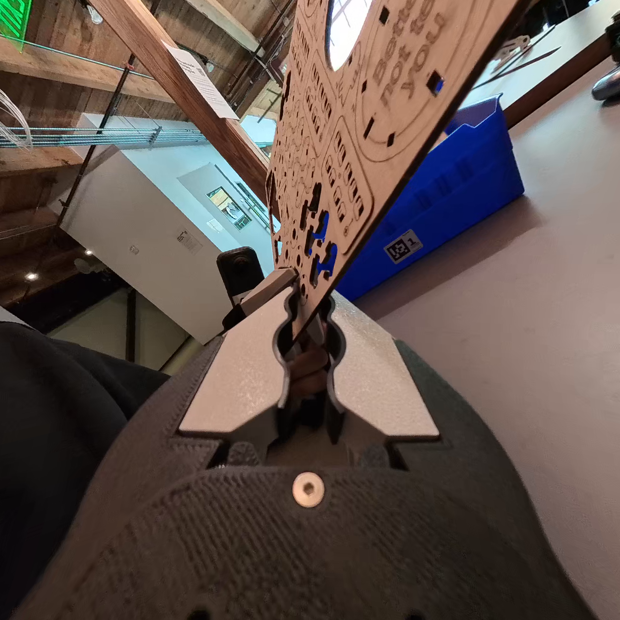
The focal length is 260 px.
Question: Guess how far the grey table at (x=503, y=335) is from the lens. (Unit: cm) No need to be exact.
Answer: Approximately 18 cm.

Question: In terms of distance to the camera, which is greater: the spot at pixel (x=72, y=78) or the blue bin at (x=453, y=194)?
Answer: The spot at pixel (x=72, y=78).

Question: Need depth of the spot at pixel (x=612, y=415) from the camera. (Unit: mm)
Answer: 116 mm.

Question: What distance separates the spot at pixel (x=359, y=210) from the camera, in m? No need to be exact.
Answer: Roughly 0.09 m.

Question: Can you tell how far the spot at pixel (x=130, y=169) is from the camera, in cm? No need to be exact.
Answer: It's 355 cm away.

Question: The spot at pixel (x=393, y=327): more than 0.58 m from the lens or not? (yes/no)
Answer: No

